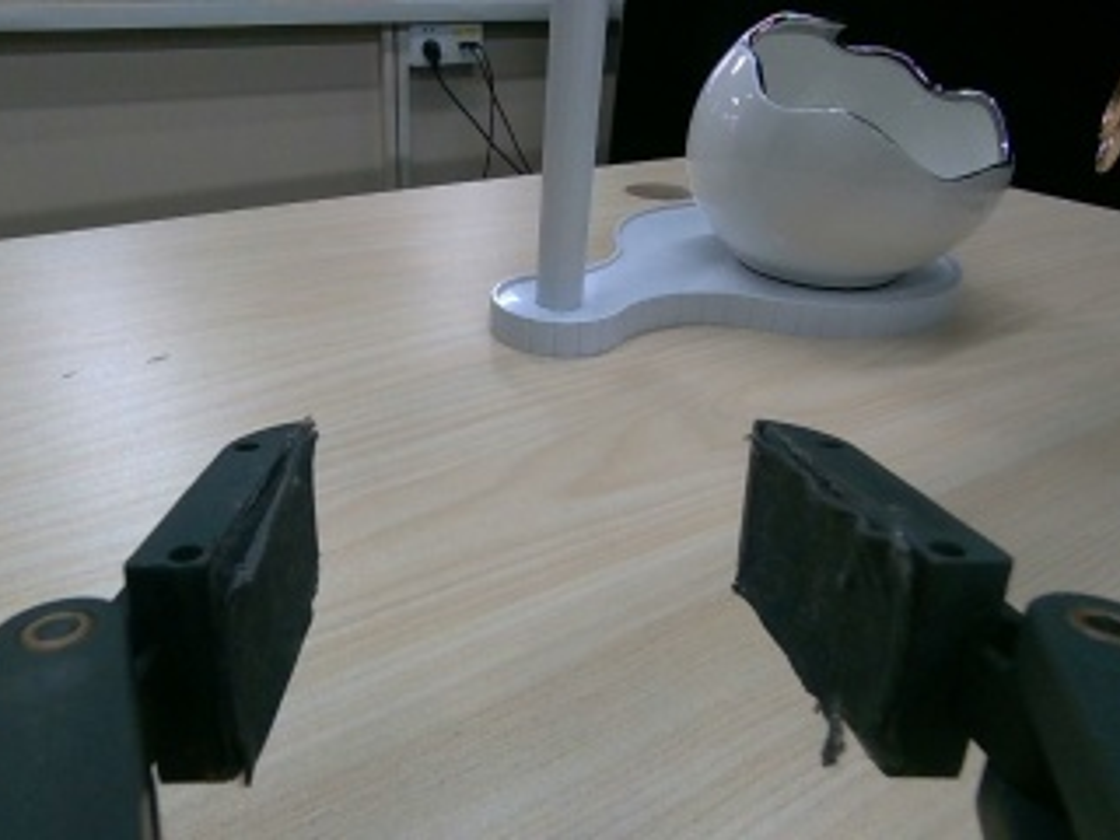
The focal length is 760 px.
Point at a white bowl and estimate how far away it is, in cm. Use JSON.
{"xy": [852, 162], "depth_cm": 28.7}
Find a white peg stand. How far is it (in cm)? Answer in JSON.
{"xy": [572, 309], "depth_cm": 31.4}
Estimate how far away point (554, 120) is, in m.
0.28
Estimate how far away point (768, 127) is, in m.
0.30
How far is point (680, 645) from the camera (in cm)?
17.6
